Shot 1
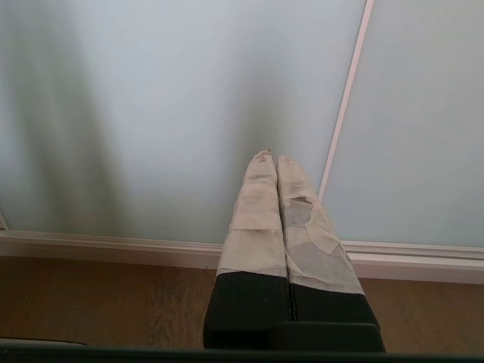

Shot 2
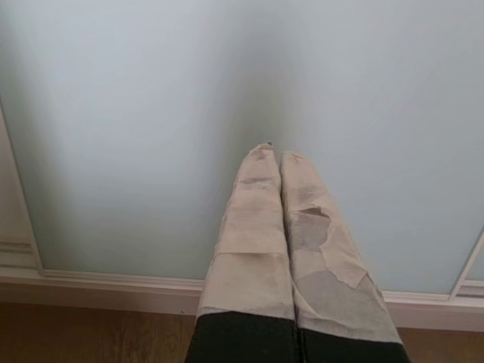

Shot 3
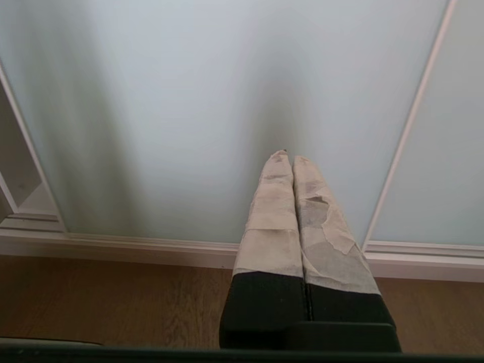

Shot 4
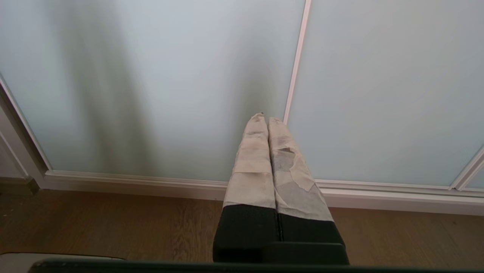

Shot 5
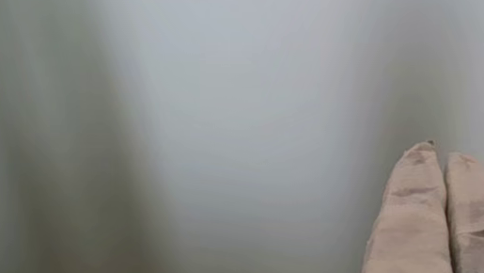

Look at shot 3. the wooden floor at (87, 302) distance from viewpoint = 819 mm
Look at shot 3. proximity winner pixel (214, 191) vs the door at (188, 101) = the door at (188, 101)
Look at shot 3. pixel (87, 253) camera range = 905 mm
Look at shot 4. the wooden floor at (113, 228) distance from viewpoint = 796 mm
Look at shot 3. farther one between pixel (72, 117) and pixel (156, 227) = pixel (156, 227)
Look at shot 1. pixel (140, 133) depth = 680 mm
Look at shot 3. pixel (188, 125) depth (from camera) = 672 mm
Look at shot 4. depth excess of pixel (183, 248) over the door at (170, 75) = 119 mm
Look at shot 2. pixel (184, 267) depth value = 837 mm
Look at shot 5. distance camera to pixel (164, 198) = 801 mm
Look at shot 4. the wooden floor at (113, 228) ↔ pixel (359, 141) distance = 832 mm
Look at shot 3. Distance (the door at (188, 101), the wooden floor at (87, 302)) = 560 mm
